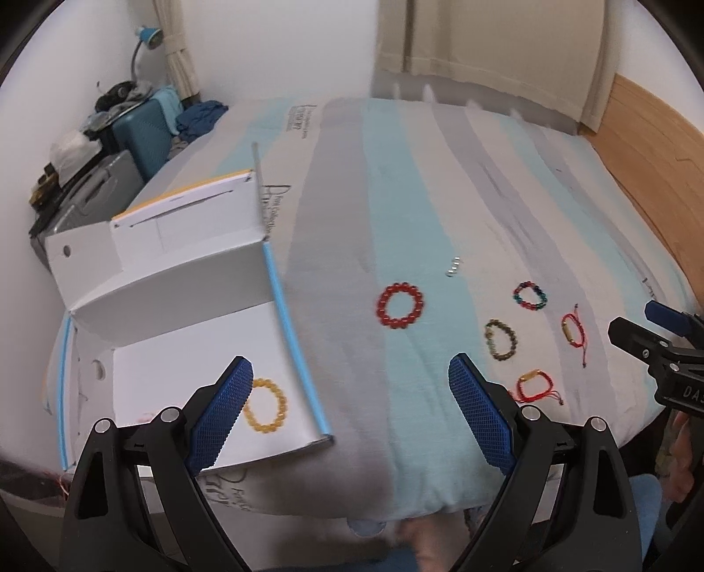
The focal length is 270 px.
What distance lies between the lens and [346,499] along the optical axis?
246 millimetres

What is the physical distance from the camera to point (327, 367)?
0.34 metres

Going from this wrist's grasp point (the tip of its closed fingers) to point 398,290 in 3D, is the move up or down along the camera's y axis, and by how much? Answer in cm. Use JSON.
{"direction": "up", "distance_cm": 3.4}

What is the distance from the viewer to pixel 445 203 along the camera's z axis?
0.56 meters

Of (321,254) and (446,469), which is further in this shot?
(321,254)

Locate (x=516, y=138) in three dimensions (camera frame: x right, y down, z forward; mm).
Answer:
(689, -624, 839)

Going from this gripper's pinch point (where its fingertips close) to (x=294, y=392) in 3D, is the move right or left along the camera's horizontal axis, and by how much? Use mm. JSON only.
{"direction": "left", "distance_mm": 69}

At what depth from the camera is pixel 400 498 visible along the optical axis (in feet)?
0.80

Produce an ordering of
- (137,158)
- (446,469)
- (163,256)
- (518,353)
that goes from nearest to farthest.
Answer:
(446,469) < (518,353) < (163,256) < (137,158)

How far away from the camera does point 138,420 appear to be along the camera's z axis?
0.872ft

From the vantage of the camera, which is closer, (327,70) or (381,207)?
(381,207)

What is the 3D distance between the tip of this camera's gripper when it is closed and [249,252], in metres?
0.23

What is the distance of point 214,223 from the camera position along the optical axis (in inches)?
18.79

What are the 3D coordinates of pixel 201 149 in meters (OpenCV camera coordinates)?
(-0.538, -0.506, 0.780)

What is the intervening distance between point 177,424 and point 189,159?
973 millimetres

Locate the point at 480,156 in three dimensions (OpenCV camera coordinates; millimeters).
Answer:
(425, -432, 733)

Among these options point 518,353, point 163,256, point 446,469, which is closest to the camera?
point 446,469

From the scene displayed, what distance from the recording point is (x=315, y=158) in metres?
0.69

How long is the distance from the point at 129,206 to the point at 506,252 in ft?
3.53

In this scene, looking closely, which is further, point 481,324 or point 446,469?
point 481,324

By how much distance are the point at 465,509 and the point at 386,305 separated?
314mm

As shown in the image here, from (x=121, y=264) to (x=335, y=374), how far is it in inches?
19.75

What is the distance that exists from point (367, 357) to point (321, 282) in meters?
0.14

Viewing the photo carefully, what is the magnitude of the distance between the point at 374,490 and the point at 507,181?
80.8 cm

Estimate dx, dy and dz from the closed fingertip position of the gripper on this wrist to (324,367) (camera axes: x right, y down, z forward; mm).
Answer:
(-33, 66, 209)

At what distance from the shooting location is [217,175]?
658 mm

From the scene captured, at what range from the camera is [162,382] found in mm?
307
